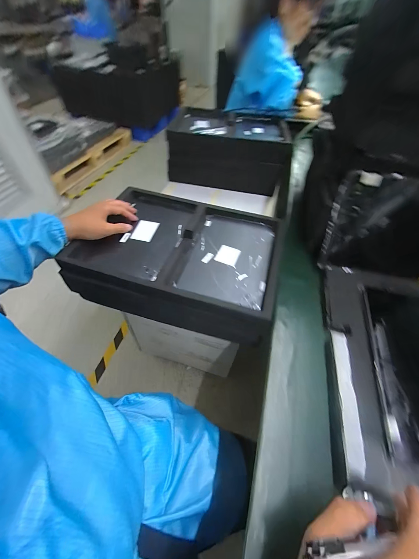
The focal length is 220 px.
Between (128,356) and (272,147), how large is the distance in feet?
3.55

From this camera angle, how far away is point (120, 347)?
1.09 meters

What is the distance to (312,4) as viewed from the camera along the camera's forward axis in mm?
859

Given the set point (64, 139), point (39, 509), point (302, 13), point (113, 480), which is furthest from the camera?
point (64, 139)

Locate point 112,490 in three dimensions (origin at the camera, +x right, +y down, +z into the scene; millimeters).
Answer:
(-116, 253, 270)

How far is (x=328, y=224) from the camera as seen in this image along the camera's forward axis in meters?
0.44

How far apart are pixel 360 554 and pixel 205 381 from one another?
0.91 metres

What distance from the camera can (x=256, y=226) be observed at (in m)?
0.56

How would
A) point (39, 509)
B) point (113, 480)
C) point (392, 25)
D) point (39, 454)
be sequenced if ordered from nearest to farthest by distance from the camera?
point (39, 509), point (39, 454), point (113, 480), point (392, 25)

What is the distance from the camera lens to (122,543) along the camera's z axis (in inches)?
10.32

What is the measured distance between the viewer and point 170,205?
1.993 feet

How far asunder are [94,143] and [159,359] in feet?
6.04

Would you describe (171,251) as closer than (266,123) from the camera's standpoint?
Yes

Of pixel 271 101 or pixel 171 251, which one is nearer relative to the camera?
pixel 171 251

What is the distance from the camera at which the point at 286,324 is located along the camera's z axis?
39.6cm

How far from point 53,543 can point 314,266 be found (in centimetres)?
52.3

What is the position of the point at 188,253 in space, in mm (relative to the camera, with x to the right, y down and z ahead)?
(-47, -59, 501)

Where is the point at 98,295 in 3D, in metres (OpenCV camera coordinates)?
(-0.249, 0.037, 0.507)

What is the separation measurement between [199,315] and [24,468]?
299 millimetres

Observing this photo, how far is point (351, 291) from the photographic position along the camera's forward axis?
41.1 cm

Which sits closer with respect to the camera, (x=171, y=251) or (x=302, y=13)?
(x=171, y=251)

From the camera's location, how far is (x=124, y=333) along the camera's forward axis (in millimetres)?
1131

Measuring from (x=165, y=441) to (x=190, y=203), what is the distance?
525 millimetres
